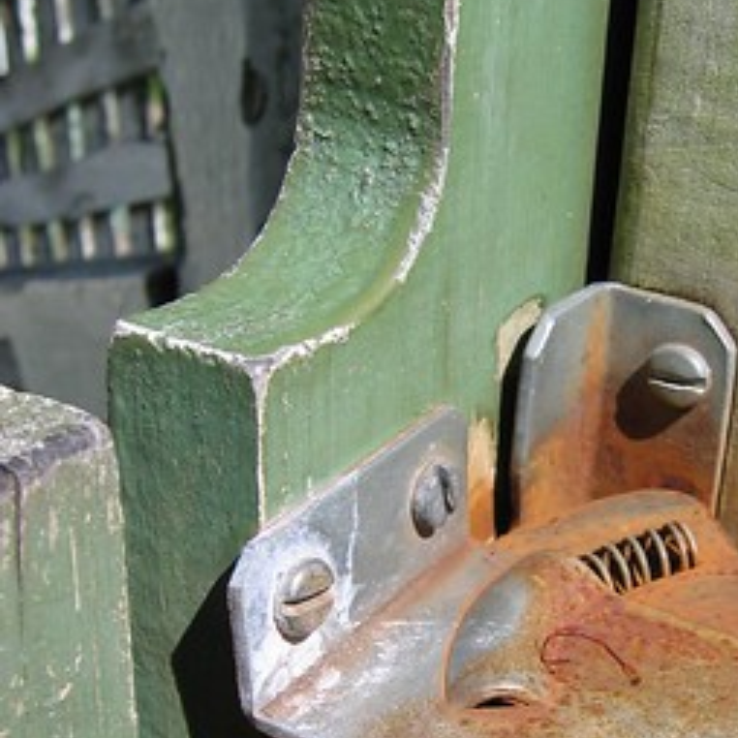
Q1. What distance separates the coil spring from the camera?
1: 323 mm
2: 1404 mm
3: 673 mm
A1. 1

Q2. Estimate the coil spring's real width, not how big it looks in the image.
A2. 7 mm.

